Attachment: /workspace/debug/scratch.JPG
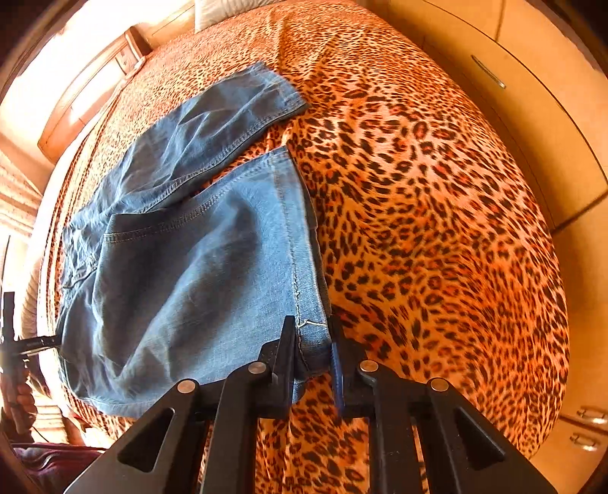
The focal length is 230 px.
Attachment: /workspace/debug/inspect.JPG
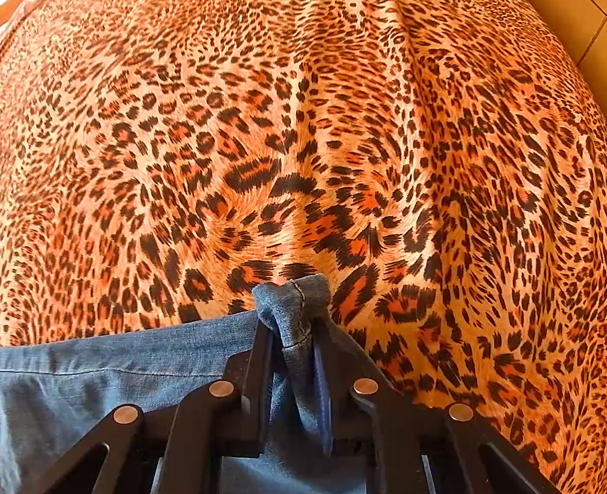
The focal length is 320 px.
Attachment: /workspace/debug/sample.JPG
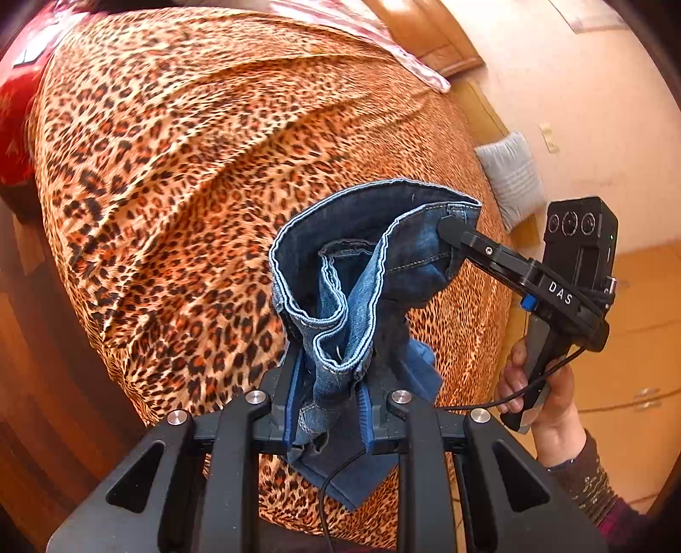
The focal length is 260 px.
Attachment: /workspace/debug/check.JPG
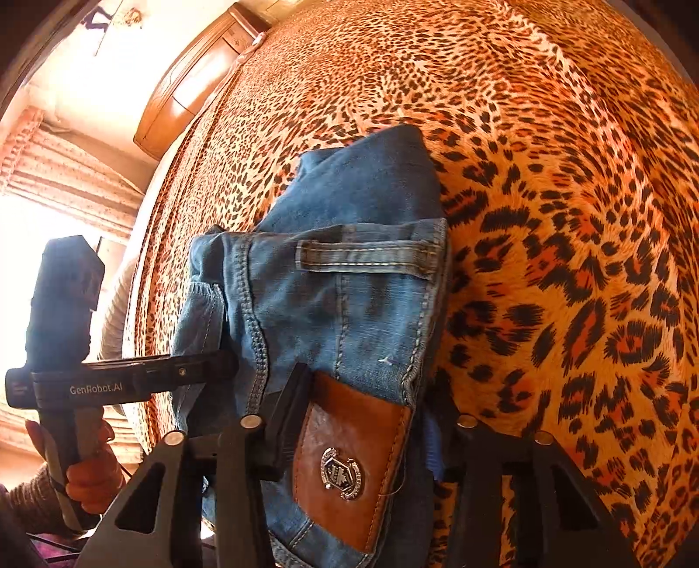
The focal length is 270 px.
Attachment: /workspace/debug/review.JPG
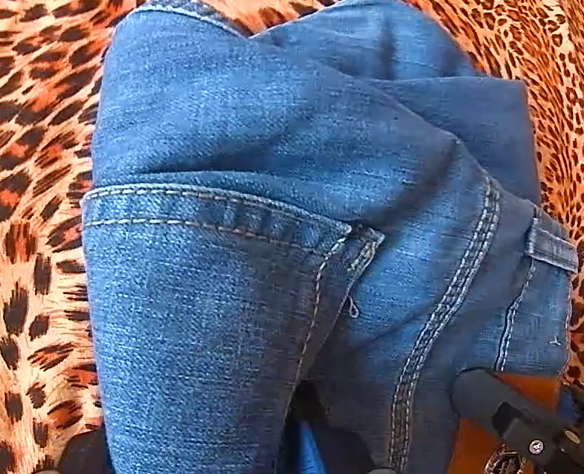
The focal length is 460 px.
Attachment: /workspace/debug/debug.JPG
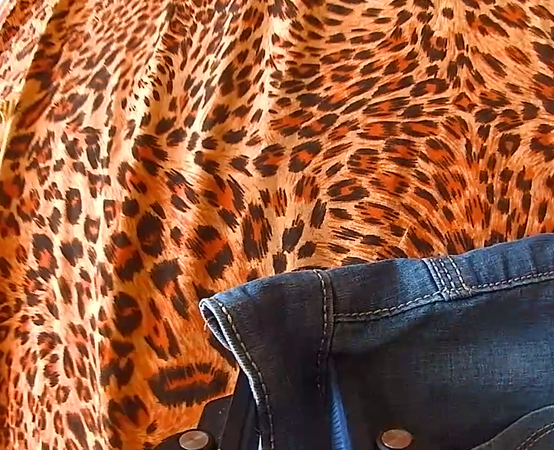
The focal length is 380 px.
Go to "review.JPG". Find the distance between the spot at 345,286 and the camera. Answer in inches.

Approx. 4.3 inches.

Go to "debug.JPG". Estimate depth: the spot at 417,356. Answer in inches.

Approx. 4.6 inches.

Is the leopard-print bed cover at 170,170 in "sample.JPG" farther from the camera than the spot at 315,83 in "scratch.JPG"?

No.

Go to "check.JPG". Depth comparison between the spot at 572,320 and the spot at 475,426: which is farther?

The spot at 572,320.

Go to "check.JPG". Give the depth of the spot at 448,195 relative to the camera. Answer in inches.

Approx. 5.5 inches.

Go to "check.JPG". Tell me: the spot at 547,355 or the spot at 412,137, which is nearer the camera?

The spot at 547,355.

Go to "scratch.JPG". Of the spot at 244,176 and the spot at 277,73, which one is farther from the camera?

The spot at 277,73.

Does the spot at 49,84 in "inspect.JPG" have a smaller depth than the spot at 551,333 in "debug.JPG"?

No.

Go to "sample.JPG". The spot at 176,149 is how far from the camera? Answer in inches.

Approx. 7.4 inches.

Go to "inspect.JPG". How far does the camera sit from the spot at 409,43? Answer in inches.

Approx. 9.9 inches.

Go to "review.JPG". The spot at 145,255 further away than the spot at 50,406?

No.

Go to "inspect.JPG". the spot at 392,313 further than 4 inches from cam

Yes.

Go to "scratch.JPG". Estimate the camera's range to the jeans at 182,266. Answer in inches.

Approx. 8.1 inches.

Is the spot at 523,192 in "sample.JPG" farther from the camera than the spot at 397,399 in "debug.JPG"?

Yes.

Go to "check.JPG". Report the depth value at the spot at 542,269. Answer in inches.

Approx. 4.1 inches.

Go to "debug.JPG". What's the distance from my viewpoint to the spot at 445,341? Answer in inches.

Approx. 4.6 inches.

